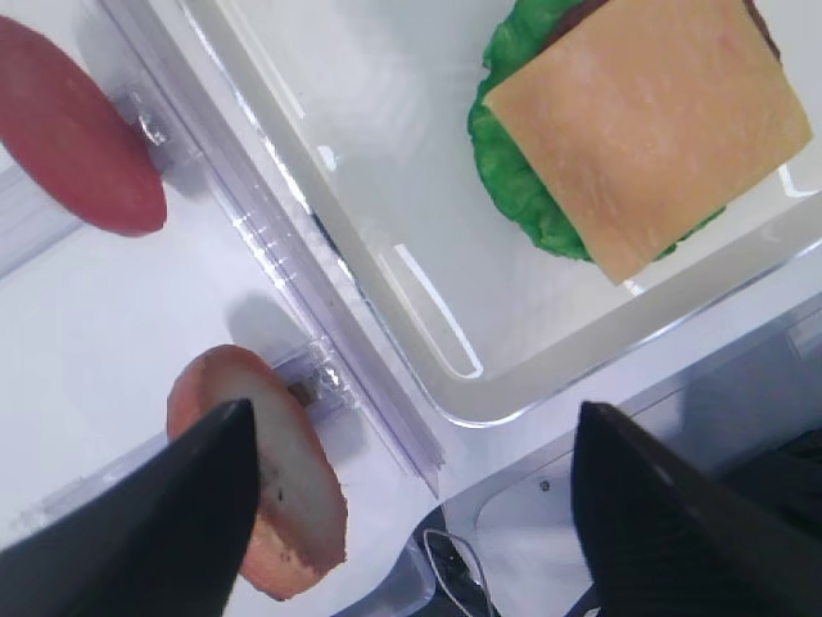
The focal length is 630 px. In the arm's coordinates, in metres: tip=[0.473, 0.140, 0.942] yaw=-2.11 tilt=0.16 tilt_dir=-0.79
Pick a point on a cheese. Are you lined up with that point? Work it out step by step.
Cheese: pixel (660, 108)
Going straight down, the gripper lands at: (396, 263)
Offset right in the image ≈ 0.091 m
Offset up in the image ≈ 0.062 m
Image right, in the arm's axes = (cos(yaw), sin(yaw)) = (cos(-2.11), sin(-2.11)) = (-0.513, -0.858)
Image up, in the arm's axes = (-sin(yaw), cos(yaw)) = (0.858, -0.513)
Move = offset right * image right + offset up * image up = 0.091 * (-0.513, -0.858) + 0.062 * (0.858, -0.513) = (0.007, -0.110) m
Target = tip + move = (0.473, 0.140) + (0.007, -0.110) = (0.480, 0.030) m
Distance to move = sqrt(0.007^2 + (-0.110)^2) = 0.110 m
Lined up (within 0.02 m)? 0.110 >= 0.02, so no
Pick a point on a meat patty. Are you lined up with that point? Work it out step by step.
Meat patty: pixel (563, 25)
Going straight down, the gripper lands at: (396, 263)
Offset right in the image ≈ 0.059 m
Offset up in the image ≈ 0.092 m
Image right, in the arm's axes = (cos(yaw), sin(yaw)) = (cos(-2.11), sin(-2.11)) = (-0.513, -0.858)
Image up, in the arm's axes = (-sin(yaw), cos(yaw)) = (0.858, -0.513)
Move = offset right * image right + offset up * image up = 0.059 * (-0.513, -0.858) + 0.092 * (0.858, -0.513) = (0.049, -0.098) m
Target = tip + move = (0.473, 0.140) + (0.049, -0.098) = (0.522, 0.042) m
Distance to move = sqrt(0.049^2 + (-0.098)^2) = 0.110 m
Lined up (within 0.02 m)? 0.110 >= 0.02, so no
